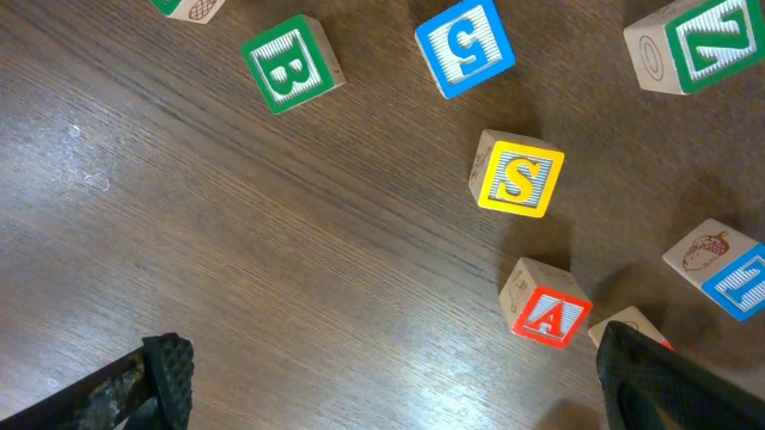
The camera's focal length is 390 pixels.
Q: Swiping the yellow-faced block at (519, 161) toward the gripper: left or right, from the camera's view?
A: Left
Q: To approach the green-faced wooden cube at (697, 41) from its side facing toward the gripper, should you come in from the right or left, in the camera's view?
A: Left
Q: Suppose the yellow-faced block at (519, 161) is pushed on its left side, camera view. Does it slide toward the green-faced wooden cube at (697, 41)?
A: Yes
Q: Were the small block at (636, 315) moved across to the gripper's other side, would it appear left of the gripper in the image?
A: Yes
